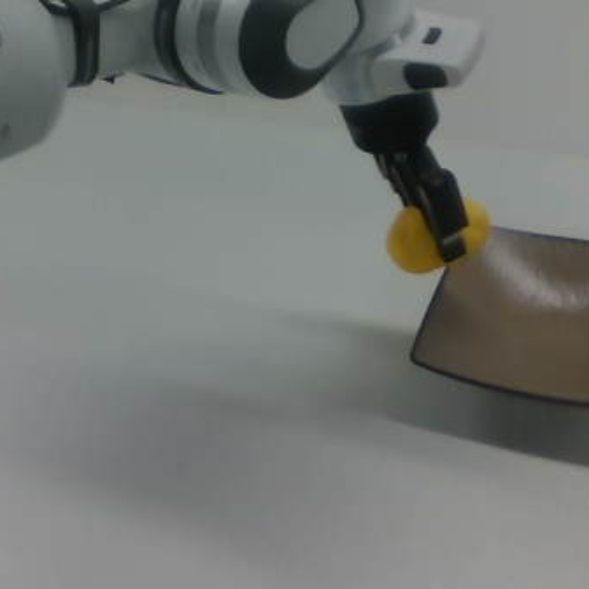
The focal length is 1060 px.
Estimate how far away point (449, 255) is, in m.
0.903
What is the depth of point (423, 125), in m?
0.851
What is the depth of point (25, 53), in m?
0.599
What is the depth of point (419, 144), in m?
0.855
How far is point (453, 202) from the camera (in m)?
0.853
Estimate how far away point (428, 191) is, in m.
0.842
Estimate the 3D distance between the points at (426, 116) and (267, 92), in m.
0.171
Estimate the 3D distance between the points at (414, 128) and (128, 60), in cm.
23.6
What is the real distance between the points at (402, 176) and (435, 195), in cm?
4.7
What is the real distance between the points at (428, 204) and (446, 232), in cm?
3.5
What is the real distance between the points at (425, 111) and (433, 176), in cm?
5.2
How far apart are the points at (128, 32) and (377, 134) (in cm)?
21.7
